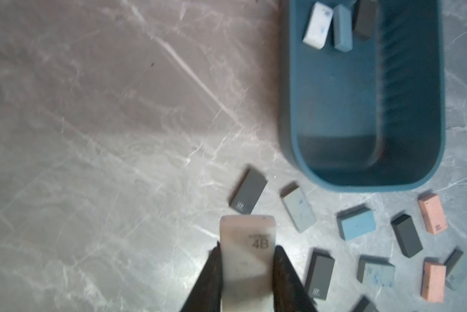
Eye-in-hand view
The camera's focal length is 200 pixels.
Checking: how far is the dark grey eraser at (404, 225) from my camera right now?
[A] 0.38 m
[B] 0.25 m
[B]
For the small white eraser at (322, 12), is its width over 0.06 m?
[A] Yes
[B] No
[B]
